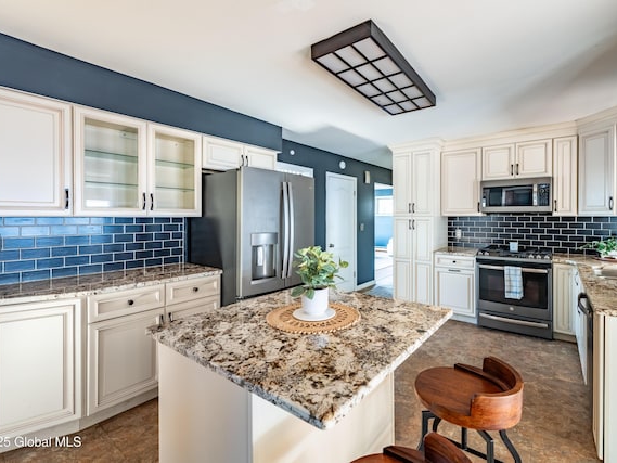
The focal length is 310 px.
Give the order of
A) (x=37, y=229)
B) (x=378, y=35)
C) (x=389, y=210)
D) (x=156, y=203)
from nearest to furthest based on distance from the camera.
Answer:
(x=378, y=35) → (x=37, y=229) → (x=156, y=203) → (x=389, y=210)

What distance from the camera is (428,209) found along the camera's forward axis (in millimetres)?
4177

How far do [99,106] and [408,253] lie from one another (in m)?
3.78

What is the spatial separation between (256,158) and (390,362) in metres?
2.80

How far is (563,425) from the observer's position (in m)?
1.99

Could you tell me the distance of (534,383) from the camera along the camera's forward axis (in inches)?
98.7

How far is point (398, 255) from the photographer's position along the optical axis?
442 centimetres

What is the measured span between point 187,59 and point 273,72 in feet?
2.02

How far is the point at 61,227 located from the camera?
2.40 meters

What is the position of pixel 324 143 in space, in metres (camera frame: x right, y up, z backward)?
(0.24, 1.28, -4.51)

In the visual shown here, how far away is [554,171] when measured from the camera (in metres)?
3.51

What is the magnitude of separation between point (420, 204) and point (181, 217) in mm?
3047

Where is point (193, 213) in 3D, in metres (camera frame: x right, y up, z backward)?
(-1.05, 0.17, -2.88)

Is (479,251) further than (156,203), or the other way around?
(479,251)

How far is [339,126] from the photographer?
3.65 metres

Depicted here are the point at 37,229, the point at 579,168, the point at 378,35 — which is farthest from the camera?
the point at 579,168

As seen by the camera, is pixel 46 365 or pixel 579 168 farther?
pixel 579 168

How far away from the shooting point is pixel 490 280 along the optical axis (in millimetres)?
3673

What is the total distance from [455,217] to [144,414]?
4.35m

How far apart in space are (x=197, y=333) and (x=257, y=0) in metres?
1.66

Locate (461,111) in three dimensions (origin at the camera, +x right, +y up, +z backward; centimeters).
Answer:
(156, 122, -310)

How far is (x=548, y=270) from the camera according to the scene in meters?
3.30

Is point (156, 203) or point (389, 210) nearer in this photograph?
point (156, 203)
